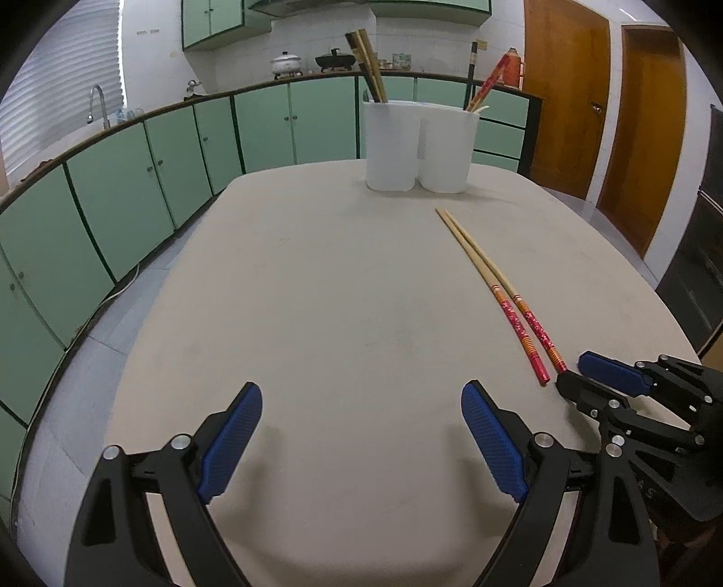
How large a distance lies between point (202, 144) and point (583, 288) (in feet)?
6.336

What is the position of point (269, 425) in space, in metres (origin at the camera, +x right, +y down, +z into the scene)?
(-0.049, 0.063, 0.133)

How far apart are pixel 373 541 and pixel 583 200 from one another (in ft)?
9.534

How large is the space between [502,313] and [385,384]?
0.106 meters

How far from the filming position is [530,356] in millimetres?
157

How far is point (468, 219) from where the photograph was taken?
291mm

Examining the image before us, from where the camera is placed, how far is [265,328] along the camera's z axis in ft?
0.596

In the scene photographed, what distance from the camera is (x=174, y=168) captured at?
3.740ft

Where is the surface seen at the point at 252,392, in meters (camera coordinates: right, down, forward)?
(-0.046, 0.036, 0.107)

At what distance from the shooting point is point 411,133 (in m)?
0.281

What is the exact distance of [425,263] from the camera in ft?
0.756

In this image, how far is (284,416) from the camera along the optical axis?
13.7 cm

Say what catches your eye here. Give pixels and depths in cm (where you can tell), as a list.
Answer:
- beige table (339, 316): 18.9 cm
- sink tap (104, 115)

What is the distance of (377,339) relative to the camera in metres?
0.174

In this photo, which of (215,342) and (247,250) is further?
(247,250)

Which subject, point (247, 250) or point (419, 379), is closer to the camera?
point (419, 379)

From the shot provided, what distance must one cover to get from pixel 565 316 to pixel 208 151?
1.967 metres

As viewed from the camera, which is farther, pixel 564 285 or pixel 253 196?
pixel 253 196
